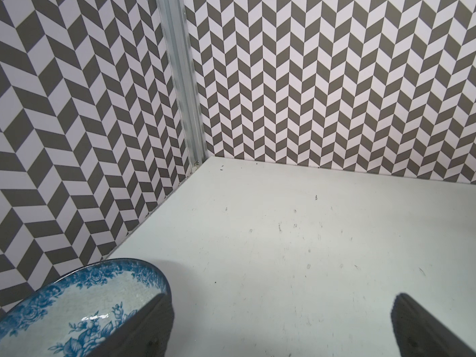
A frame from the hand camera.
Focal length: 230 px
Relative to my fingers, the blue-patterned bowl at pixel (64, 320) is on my left.
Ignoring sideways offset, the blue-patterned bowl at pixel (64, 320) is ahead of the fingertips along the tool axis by 7.5 cm.
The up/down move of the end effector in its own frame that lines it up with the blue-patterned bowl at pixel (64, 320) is 13.7 cm down.
